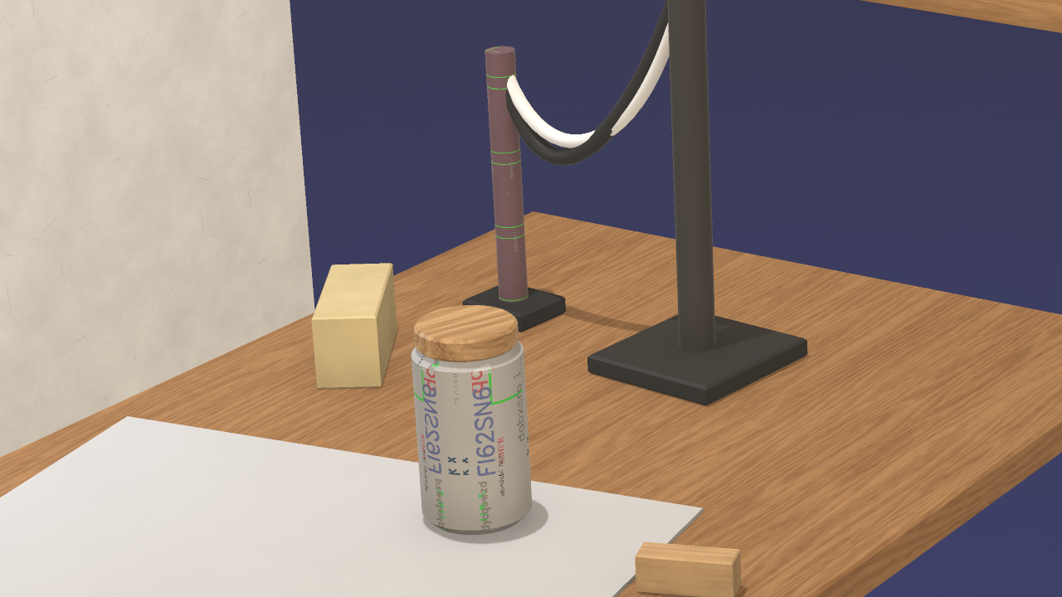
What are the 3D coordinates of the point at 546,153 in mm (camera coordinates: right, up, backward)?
(11, 108, -2101)

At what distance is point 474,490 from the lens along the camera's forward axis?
5.863 ft

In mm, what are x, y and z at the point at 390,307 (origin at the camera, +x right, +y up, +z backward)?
(-106, -7, -2123)

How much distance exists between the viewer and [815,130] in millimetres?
4843

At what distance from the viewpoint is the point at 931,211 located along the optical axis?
4409mm

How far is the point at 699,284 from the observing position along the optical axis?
79.98 inches

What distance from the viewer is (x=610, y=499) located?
184.5cm

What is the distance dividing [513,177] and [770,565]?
19.36 inches

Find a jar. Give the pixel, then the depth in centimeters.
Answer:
(471, 419), 177.0 centimeters

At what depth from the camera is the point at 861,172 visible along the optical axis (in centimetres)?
461.1

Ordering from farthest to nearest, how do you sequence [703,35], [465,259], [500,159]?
1. [465,259]
2. [500,159]
3. [703,35]

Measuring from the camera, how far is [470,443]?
1.78 meters

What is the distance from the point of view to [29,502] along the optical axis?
188.7 cm

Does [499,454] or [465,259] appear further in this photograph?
[465,259]

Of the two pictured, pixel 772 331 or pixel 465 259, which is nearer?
pixel 772 331

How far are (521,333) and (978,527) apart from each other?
4.314ft

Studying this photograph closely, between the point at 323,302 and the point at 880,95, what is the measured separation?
10.079ft

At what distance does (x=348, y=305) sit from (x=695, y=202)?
10.46 inches
